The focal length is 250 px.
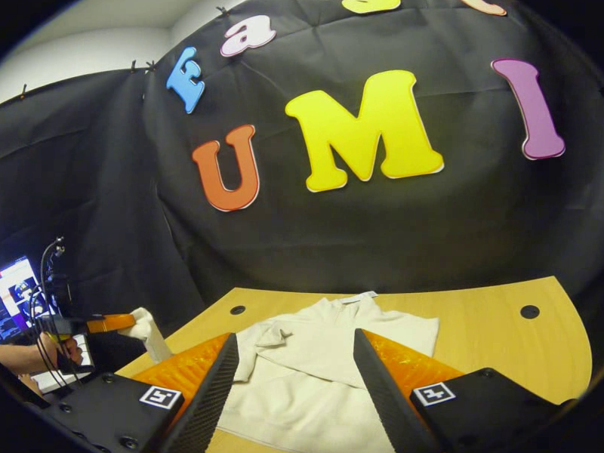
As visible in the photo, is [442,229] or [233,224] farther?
[233,224]

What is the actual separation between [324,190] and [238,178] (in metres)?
0.315

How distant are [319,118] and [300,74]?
185mm

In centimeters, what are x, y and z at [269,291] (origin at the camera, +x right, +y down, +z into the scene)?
(-12.0, 27.0, 85.8)

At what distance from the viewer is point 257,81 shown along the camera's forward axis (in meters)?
0.639

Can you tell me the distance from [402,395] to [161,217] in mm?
1202

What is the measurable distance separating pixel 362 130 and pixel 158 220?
97.9 centimetres

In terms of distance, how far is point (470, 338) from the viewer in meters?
0.359

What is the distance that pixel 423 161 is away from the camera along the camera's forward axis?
1.658 ft

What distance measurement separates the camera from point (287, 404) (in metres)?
0.316

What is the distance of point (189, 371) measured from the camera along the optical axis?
0.088 metres

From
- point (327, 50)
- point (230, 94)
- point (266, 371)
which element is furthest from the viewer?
point (230, 94)

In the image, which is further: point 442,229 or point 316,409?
point 442,229

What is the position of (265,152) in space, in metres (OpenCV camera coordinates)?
(-0.111, -0.258, 0.704)

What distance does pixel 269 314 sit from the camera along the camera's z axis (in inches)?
27.38

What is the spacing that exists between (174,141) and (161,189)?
10.57 inches

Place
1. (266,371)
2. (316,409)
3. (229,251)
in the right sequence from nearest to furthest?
1. (316,409)
2. (266,371)
3. (229,251)

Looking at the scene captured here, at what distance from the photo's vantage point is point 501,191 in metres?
0.428

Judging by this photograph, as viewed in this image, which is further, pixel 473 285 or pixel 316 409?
pixel 473 285

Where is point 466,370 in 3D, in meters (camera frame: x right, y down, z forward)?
(0.301, 0.291, 0.286)

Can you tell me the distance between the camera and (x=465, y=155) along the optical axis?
0.451 meters

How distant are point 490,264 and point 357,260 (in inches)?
15.17

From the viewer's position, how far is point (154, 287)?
0.957 m
